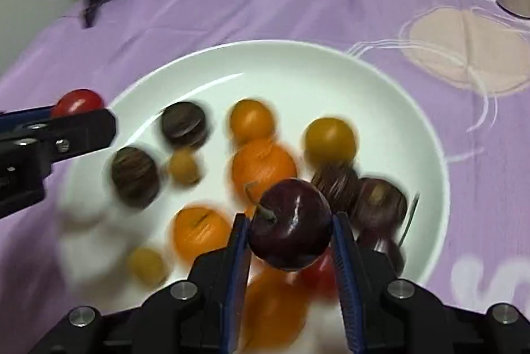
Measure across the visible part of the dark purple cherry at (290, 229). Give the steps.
Real size ~ 3.1 cm
Opposite edges: (277, 269), (307, 182)
Apparent size = sqrt((307 - 277)**2 + (269 - 182)**2) = 92 px
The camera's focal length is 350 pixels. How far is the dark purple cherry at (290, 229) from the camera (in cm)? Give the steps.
Distance = focal length * real size / apparent size = 350 * 3.1 / 92 = 11.8 cm
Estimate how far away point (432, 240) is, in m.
0.172
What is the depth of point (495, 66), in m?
0.305
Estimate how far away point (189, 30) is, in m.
0.386
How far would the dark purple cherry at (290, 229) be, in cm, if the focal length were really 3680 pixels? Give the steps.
Distance = focal length * real size / apparent size = 3680 * 3.1 / 92 = 124.0 cm
